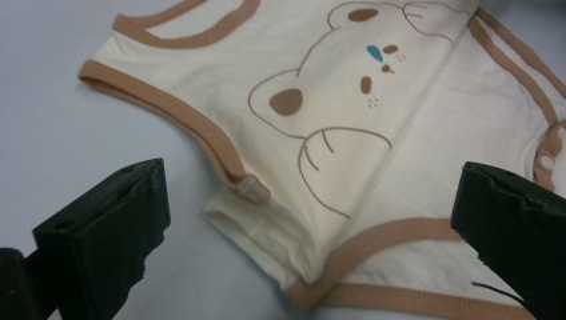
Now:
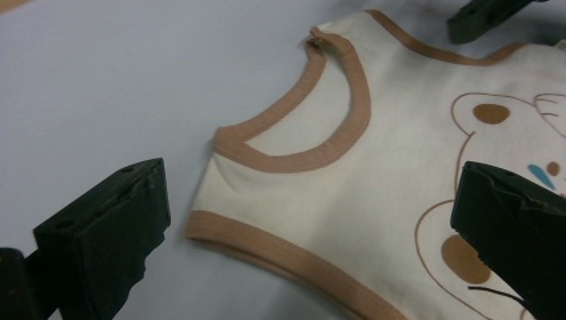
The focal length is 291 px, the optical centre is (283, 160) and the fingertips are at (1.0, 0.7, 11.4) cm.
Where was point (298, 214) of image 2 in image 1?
[170, 73]
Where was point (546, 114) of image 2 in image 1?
[409, 14]
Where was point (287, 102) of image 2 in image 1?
[187, 4]
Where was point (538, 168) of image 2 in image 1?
[376, 49]
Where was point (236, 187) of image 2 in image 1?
[125, 53]
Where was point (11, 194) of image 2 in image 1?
out of view
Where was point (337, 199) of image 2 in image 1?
[203, 66]
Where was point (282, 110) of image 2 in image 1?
[181, 9]
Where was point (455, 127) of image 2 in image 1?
[326, 24]
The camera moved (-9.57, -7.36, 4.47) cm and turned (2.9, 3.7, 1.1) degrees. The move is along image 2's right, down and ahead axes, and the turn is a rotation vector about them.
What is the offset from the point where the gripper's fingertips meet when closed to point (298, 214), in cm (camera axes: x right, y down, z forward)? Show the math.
In image 1: (170, 73)
Lens distortion: small
With the camera's turn undone = (170, 73) rotated by (-2.9, -3.7, -1.1) degrees = (148, 89)
Shift in x = 148 - 298 = -150 px
Pixels from centre = 148 - 283 = -135 px
Depth = (focal length * move right - pixels from centre * move ahead) / shift = (291 * (-9.57) - (-135) * 4.47) / (-150) = (-2784.87 - (-603.45)) / (-150) = -2181.42 / (-150) = 14.5 cm
Right of the camera = (x - centre x) * depth / focal length = (298 - 283) * 14.5 / 291 = 0.7 cm
Down from the camera = (y - centre y) * depth / focal length = (214 - 160) * 14.5 / 291 = 2.7 cm
From the fingertips = (right, down, depth) - fingertips = (0.7, 2.7, 14.5) - (1.0, 0.7, 11.4) = (-0.3, 2.0, 3.1) cm
Between the fingers? no
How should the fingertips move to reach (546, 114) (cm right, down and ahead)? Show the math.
In image 1: (409, 14)
Lens distortion: small
With the camera's turn undone = (409, 14) rotated by (-2.9, -3.7, -1.1) degrees = (382, 33)
Shift in x = 382 - 546 = -164 px
Pixels from centre = 382 - 283 = 99 px
Depth = (focal length * move right - pixels from centre * move ahead) / shift = (291 * (-9.57) - 99 * 4.47) / (-164) = (-2784.87 - 442.53) / (-164) = -3227.4 / (-164) = 19.7 cm
Right of the camera ~ 18.1 cm
Down from the camera ~ -3.2 cm
From the fingertips = (right, down, depth) - fingertips = (18.1, -3.2, 19.7) - (1.0, 0.7, 11.4) = (17.1, -3.9, 8.3) cm
Between the fingers? no
